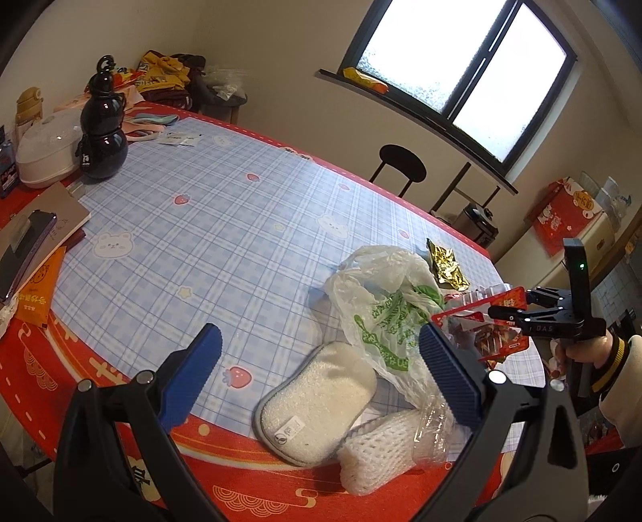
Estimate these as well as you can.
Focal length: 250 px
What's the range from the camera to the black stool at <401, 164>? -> 106.5 centimetres
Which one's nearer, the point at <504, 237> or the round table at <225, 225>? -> The round table at <225, 225>
